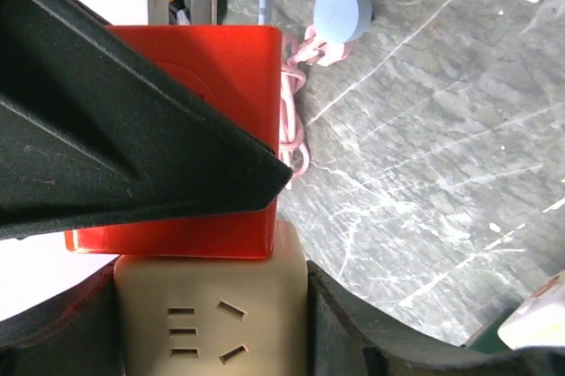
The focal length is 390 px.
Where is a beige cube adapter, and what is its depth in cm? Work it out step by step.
Pixel: (214, 311)
Edges: (124, 345), (305, 324)
Apparent size = √((305 − 124)² + (345 − 324)²) = 182 px
Physical size ≈ 5.3 cm
Depth = focal length × physical size ÷ apparent size = 390 × 5.3 ÷ 182 = 11.4 cm
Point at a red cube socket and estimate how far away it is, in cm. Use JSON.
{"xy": [219, 58], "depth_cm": 9.5}
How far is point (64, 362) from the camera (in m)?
0.080
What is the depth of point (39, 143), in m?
0.090
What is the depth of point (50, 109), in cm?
8.7
